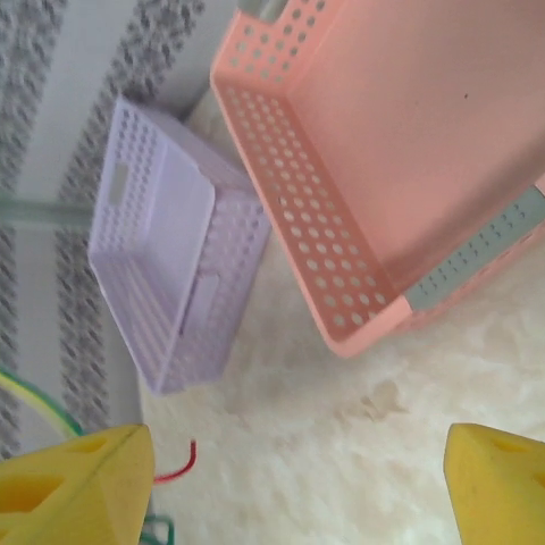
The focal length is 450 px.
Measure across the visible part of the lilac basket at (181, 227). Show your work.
True size ≈ 28.8 cm
Edges: (150, 388), (197, 139)
Apparent size = √((197 − 150)² + (388 − 139)²) = 253 px
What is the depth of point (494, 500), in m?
0.071
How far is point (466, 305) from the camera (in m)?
0.291
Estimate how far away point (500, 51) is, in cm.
27.3
